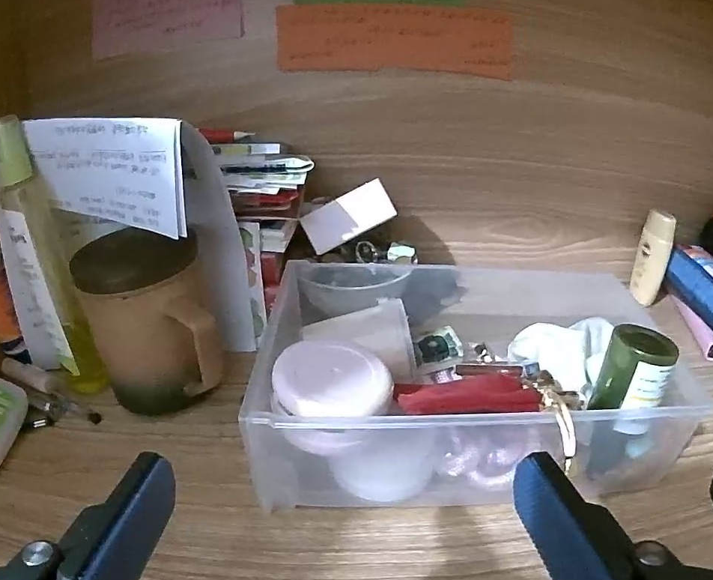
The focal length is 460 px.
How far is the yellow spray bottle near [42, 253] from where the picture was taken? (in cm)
25.1
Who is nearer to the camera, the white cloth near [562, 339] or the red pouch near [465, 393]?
red pouch
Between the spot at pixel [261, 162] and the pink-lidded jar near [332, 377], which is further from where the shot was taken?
spot at pixel [261, 162]
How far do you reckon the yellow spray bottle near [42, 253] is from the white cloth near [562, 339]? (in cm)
34.2
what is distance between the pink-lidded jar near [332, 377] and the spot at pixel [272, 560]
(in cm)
10.1
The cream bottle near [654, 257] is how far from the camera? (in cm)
39.7
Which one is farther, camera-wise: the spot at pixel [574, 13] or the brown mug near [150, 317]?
spot at pixel [574, 13]
